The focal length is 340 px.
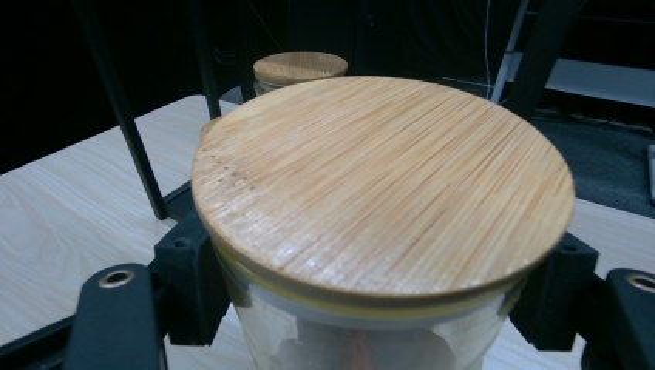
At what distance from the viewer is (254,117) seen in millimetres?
80

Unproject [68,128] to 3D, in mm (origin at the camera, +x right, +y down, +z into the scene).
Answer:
(-836, -181, 1079)

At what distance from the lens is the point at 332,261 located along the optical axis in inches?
1.92

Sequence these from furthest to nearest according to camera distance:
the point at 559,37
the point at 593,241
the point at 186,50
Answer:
the point at 186,50 > the point at 593,241 > the point at 559,37

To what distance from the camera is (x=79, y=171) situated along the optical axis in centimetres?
43.5

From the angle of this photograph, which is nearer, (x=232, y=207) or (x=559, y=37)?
(x=232, y=207)

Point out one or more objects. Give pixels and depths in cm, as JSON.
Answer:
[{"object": "held jar", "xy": [363, 341], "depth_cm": 5.2}]

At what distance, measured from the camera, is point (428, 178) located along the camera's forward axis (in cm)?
6.3

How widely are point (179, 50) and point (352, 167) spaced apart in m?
1.614

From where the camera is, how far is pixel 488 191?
0.060 m

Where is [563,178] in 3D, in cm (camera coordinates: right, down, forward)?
(4.5, -0.1, 6.3)

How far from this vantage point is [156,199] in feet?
1.127

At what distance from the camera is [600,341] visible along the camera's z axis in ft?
0.208

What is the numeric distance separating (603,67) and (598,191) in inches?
21.45

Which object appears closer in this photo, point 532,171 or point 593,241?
point 532,171

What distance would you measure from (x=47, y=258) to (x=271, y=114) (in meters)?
0.361

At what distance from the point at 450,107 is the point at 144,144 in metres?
0.507

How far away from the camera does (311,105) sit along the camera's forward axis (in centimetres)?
8.5
